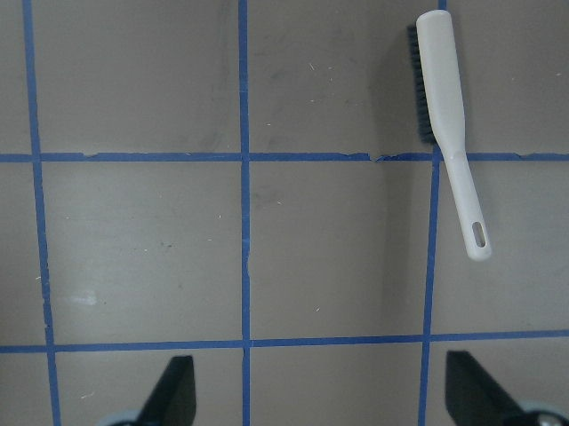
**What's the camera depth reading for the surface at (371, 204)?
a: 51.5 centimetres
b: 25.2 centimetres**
a

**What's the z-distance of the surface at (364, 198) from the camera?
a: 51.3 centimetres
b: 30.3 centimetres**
a

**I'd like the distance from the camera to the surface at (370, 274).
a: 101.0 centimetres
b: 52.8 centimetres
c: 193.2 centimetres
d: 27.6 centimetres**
b

